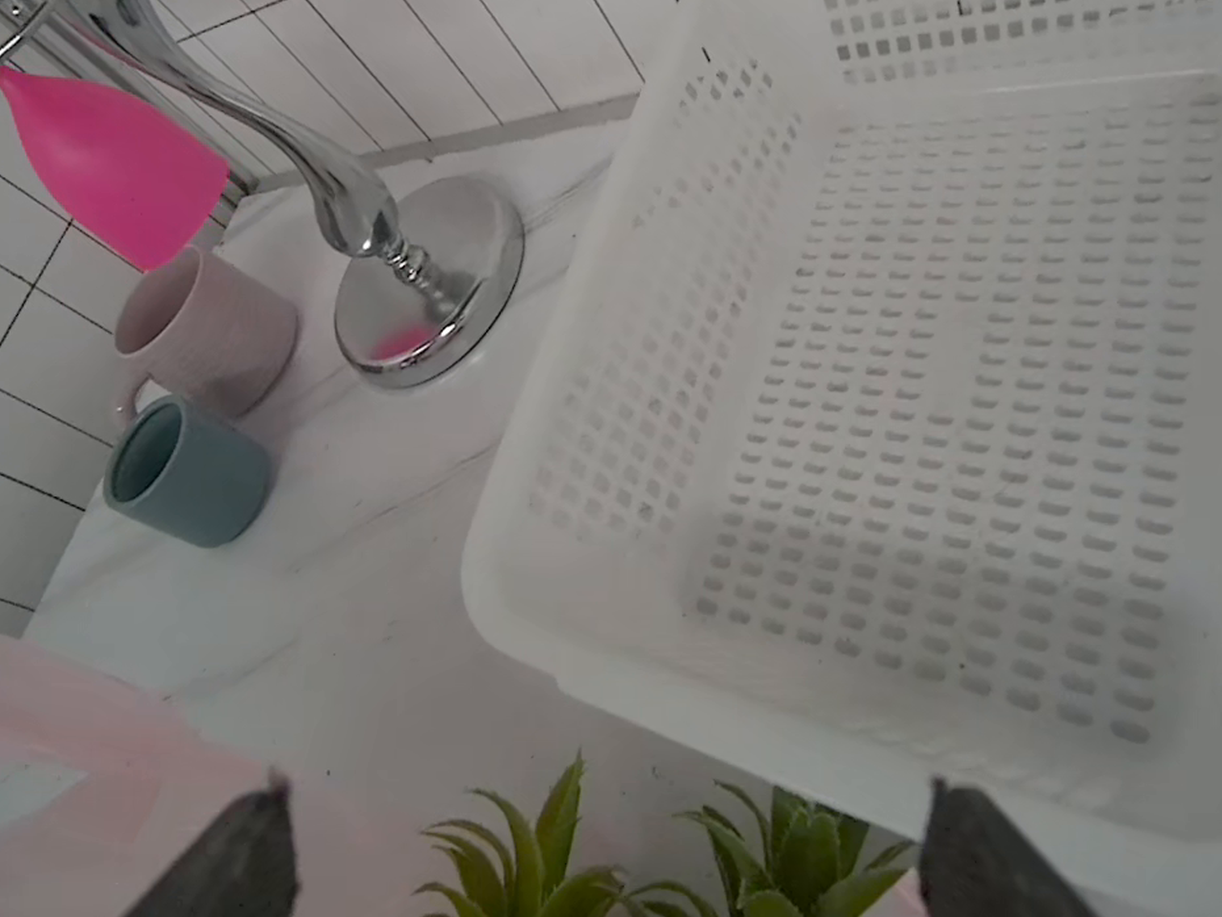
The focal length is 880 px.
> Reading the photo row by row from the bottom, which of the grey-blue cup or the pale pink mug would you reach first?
the grey-blue cup
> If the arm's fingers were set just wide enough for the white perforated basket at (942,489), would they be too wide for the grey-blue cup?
yes
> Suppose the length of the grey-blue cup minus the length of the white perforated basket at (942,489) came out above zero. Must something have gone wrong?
yes
